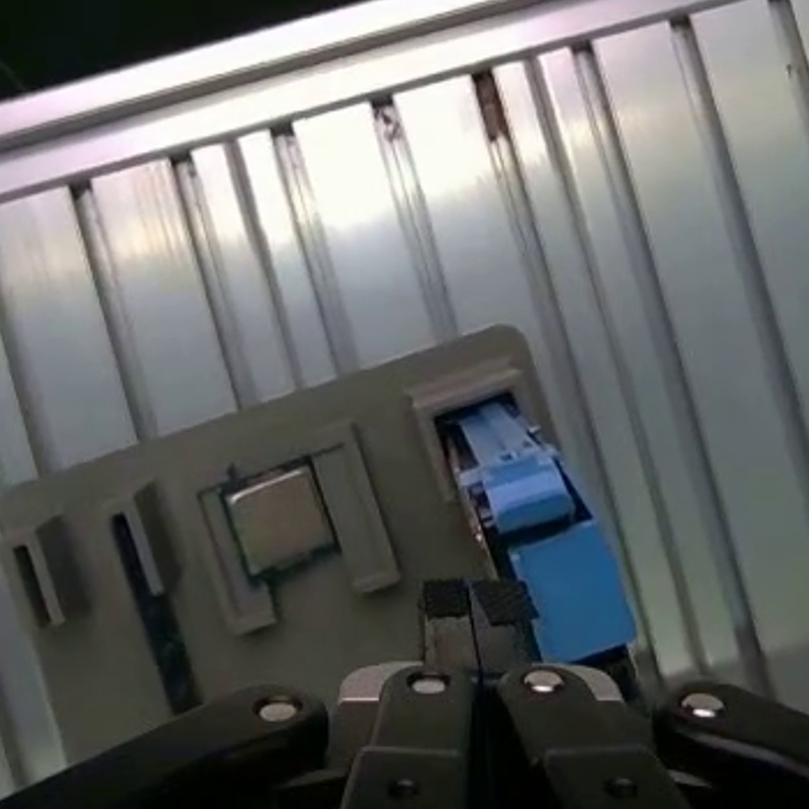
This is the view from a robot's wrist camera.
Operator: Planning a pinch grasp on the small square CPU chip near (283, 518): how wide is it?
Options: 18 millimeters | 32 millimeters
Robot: 32 millimeters
